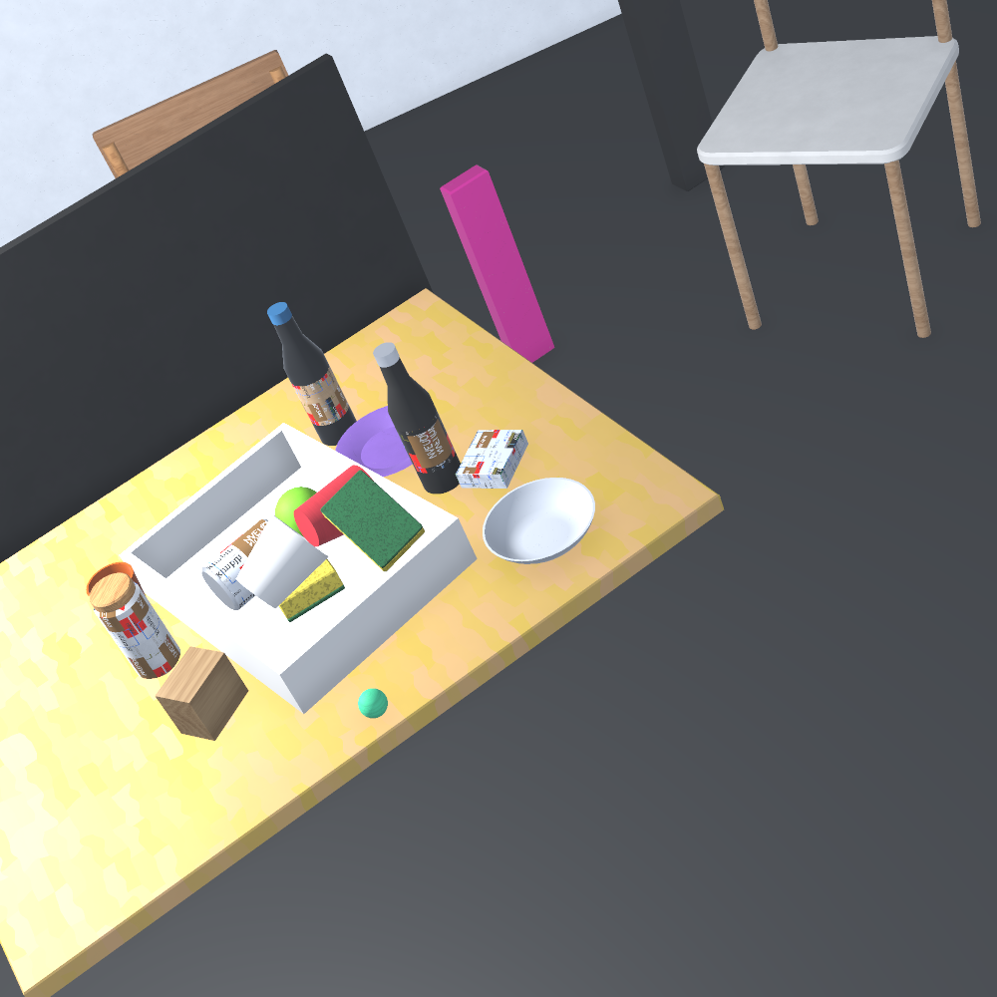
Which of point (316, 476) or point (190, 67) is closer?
point (316, 476)

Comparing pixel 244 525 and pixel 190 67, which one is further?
pixel 190 67

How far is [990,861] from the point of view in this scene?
2.46m

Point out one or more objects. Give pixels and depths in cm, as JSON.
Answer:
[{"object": "box", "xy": [492, 459], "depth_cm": 219.6}]

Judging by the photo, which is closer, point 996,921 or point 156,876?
point 156,876

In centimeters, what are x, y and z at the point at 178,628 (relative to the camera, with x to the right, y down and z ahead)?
(-42.9, 17.5, 219.1)

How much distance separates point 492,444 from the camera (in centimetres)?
222.0

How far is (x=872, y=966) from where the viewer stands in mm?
2401

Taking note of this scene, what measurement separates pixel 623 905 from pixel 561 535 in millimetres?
819

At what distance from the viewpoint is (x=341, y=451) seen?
92.11 inches

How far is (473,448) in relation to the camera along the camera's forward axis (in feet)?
7.31

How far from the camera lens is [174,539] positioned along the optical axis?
226.2 centimetres

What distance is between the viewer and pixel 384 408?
2379mm

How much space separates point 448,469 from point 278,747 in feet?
1.50

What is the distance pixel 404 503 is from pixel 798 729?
96.7 cm

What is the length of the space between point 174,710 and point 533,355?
6.262 feet

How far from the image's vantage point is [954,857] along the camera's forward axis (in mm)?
2488

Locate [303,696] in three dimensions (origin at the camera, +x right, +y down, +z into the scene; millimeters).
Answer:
(-237, 241, 1986)
